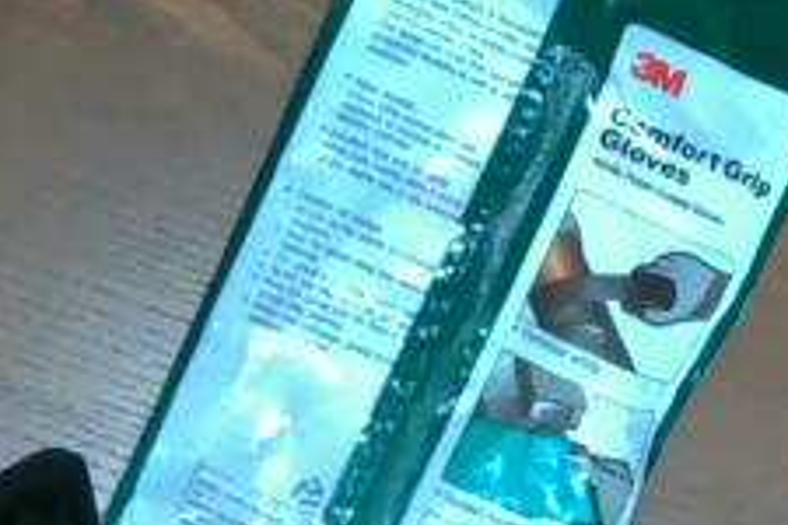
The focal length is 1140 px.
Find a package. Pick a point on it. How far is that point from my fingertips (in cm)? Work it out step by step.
Where the fingertips would meet: at (555, 519), depth ≈ 9.5 cm
Package: at (576, 78), depth ≈ 30.6 cm
Ahead = object depth − fingertip depth = 30.6 − 9.5 = 21.1 cm
Right of the fingertips ≈ 0.3 cm
Down from the fingertips ≈ -4.4 cm
Straight-line distance = √(ahead² + right² + down²) = √(21.1² + 0.3² + (-4.4)²) = 21.6 cm
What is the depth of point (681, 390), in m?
0.318
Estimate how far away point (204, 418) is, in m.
0.306
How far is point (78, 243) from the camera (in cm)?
31.2
